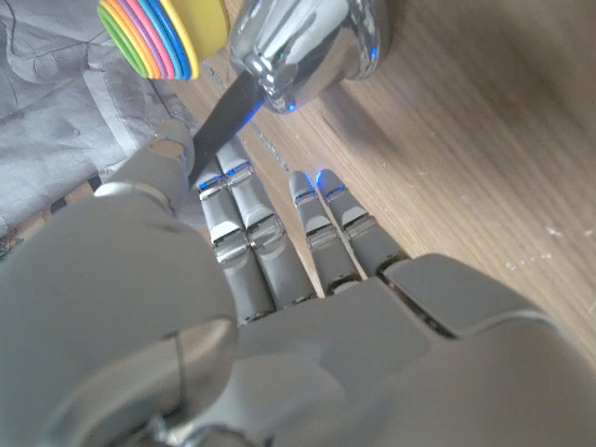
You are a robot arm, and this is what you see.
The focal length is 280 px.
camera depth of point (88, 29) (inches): 23.1
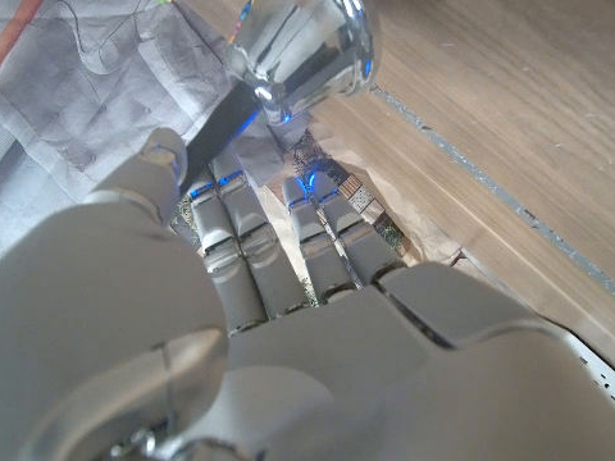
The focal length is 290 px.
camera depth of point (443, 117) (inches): 9.3
